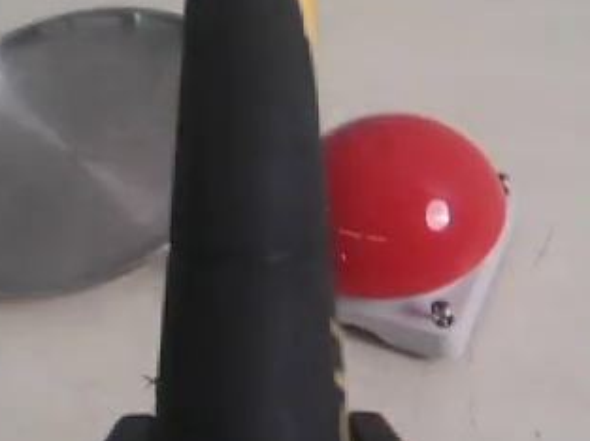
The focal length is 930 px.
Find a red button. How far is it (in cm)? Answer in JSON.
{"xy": [417, 200], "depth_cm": 35.2}
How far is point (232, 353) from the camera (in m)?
0.09
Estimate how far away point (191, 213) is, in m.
0.10
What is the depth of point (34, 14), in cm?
58.2
